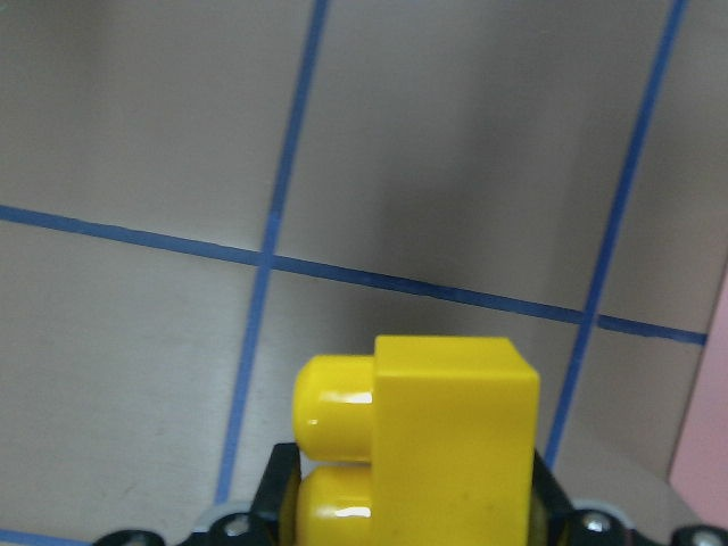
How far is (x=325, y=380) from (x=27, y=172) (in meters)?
0.33

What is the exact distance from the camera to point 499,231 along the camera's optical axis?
375 mm

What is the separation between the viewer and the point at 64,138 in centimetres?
35.9

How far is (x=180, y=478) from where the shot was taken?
15.52 inches

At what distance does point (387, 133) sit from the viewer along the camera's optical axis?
1.195 feet

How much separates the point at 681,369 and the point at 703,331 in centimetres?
3.2

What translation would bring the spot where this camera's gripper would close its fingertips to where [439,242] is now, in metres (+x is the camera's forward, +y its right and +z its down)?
(0.215, 0.039, -0.080)

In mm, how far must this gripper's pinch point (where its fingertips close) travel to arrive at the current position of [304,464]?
127

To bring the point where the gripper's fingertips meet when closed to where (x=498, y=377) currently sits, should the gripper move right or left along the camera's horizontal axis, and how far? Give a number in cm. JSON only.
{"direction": "right", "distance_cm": 2.1}

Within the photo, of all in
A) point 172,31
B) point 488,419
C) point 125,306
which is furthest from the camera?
point 125,306

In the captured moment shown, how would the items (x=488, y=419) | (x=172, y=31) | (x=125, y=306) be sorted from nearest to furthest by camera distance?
(x=488, y=419)
(x=172, y=31)
(x=125, y=306)

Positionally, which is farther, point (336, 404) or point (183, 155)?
point (183, 155)

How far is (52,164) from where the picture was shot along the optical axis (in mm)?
361

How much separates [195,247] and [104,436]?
0.16m

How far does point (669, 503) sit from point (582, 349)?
0.15 meters

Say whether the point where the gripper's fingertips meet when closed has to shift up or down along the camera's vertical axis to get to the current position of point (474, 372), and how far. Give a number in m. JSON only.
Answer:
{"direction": "up", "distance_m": 0.033}

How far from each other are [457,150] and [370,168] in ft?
0.20

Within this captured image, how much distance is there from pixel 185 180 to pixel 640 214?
1.055 feet

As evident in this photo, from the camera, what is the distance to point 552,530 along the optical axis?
0.12m

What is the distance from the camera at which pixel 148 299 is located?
374 millimetres

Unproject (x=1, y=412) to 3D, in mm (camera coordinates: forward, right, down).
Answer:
(383, -267, 100)

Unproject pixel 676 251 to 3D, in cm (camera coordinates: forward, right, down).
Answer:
(38.1, 22.4, -1.7)

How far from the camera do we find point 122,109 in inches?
14.07

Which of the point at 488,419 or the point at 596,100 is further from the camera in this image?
the point at 596,100

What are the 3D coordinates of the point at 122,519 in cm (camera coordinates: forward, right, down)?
(39.7, -18.5, 18.4)

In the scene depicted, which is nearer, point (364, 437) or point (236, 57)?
point (364, 437)

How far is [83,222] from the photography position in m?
0.37
